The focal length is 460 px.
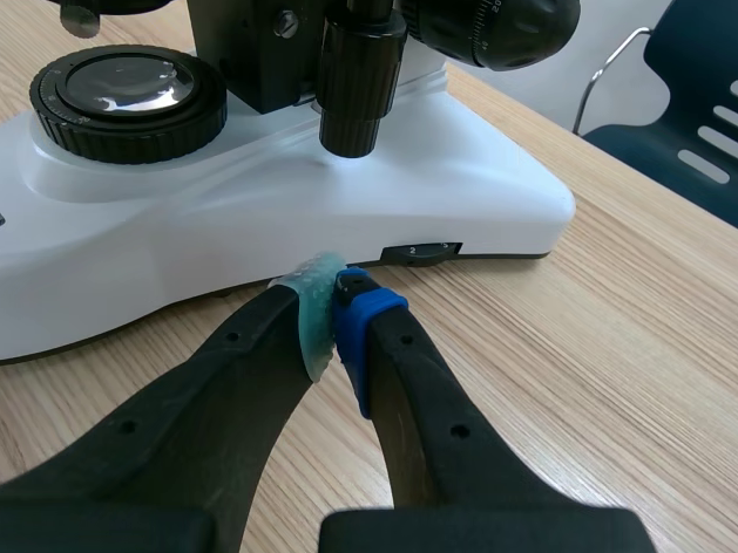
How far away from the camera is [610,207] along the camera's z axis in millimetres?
314

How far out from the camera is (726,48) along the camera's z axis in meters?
0.80

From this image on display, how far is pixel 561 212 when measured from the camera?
0.780 feet

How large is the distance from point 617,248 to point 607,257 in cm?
1.3

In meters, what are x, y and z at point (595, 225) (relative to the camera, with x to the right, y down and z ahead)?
(0.149, -0.034, 0.299)

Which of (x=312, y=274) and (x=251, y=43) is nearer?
(x=312, y=274)

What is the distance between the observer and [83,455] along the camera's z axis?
6.0cm

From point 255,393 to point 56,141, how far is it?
0.422ft

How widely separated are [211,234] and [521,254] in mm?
165

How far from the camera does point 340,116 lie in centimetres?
15.6

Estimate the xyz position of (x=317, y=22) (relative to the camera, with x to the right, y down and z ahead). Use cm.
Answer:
(-2.0, -9.8, 17.5)

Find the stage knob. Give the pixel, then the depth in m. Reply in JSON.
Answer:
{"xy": [350, 87], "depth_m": 0.145}

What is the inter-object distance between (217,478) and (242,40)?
0.514ft

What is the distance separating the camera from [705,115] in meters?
0.89

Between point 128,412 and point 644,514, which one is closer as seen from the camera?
point 128,412

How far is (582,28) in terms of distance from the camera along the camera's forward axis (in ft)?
3.07

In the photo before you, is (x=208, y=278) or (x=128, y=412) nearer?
(x=128, y=412)

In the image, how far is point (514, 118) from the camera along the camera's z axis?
373 millimetres
